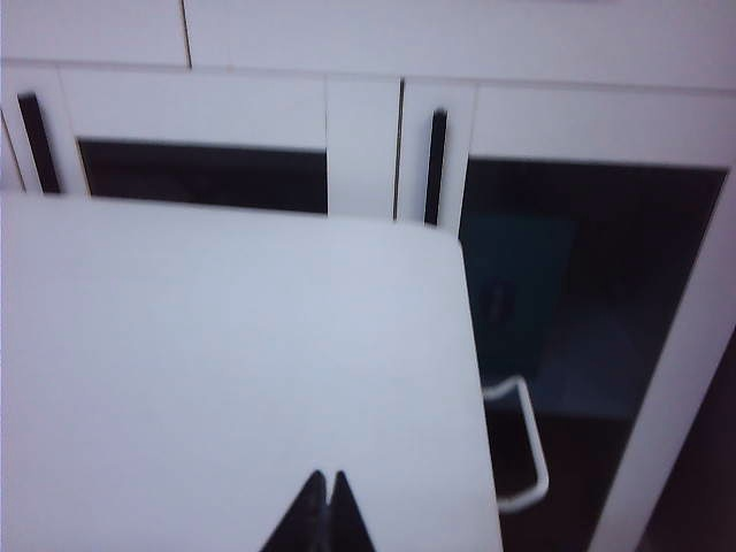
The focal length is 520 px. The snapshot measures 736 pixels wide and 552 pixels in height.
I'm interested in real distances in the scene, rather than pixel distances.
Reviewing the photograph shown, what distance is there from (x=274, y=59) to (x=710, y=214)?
1.527ft

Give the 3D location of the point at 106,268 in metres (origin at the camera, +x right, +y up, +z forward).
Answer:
(-0.202, 0.004, 0.397)

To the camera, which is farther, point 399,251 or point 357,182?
point 357,182

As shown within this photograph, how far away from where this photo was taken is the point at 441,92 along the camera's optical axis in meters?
0.494

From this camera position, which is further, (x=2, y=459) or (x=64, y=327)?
(x=64, y=327)

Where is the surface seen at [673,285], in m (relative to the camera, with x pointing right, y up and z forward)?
(0.335, -0.013, 0.590)

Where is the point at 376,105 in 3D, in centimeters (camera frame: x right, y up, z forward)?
(0.2, 16.3, 50.3)

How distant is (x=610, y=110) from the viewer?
49.5 cm

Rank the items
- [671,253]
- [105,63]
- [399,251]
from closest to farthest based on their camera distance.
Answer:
[399,251], [105,63], [671,253]

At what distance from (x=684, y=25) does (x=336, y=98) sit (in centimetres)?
31.4

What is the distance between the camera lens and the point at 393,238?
461 millimetres

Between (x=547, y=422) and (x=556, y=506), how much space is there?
0.187 m

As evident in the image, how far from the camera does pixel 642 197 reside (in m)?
0.548

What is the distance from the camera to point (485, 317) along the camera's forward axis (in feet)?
2.120

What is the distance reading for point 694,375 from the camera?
2.082 feet

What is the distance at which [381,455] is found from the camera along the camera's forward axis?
0.249 m

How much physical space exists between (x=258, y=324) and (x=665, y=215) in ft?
1.474

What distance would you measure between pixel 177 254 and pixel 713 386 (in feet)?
2.146

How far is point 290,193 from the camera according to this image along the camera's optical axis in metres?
0.554

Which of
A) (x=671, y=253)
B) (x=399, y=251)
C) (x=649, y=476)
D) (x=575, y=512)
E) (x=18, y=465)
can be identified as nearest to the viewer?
(x=18, y=465)

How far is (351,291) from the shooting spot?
0.381 m

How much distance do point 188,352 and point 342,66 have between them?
0.307m

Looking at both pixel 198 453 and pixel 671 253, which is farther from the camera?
pixel 671 253
